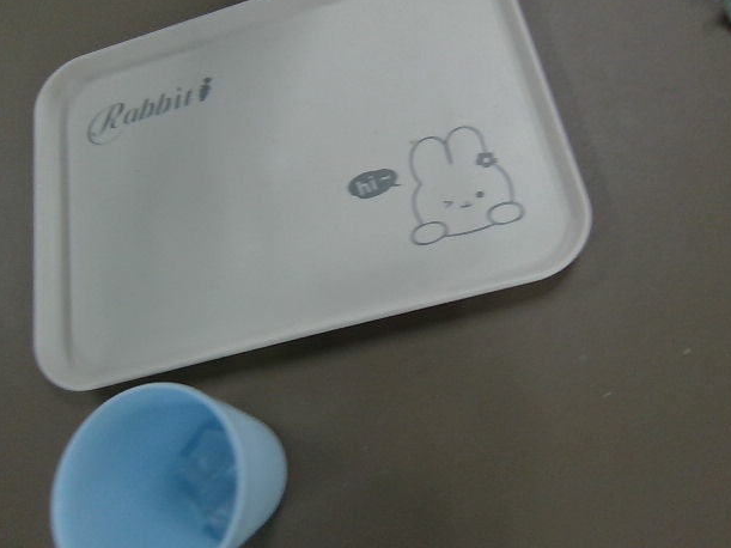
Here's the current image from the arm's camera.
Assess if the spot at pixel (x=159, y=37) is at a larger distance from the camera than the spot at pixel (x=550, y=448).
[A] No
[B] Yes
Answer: B
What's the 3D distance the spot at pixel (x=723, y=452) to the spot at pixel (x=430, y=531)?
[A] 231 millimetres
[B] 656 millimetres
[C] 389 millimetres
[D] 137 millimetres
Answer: D
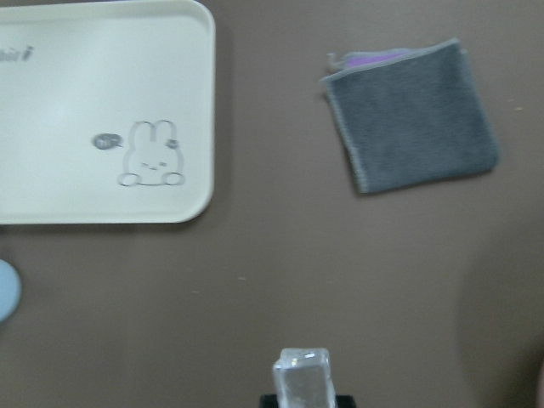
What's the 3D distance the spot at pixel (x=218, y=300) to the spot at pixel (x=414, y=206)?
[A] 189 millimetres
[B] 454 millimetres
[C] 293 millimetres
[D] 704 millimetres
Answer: A
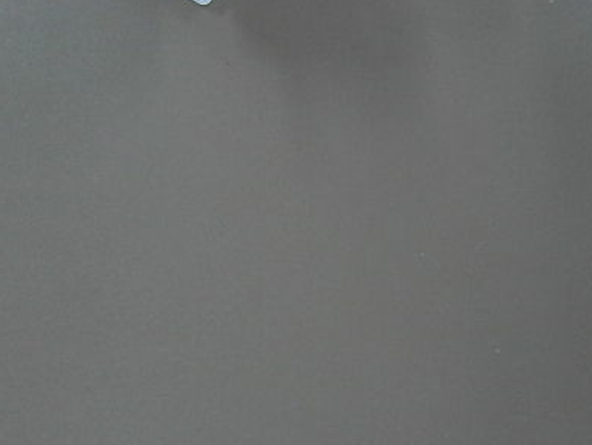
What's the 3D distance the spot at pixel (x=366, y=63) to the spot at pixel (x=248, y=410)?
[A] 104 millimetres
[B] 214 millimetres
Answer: B
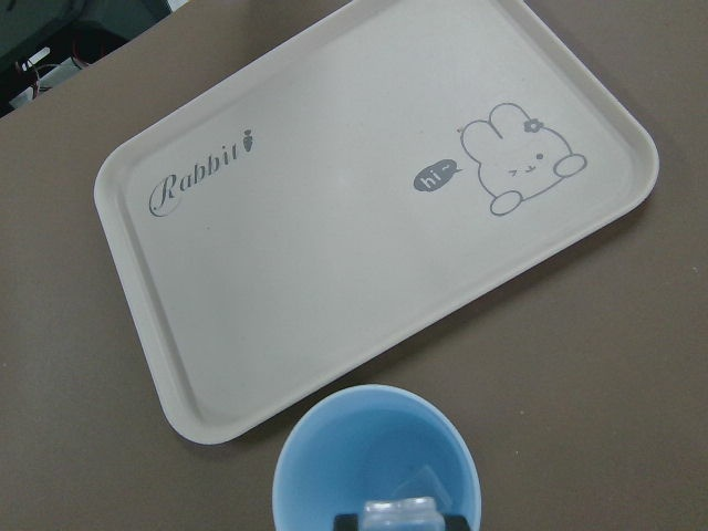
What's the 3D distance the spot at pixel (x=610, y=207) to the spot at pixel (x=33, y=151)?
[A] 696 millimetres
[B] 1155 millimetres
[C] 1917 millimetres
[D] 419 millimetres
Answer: D
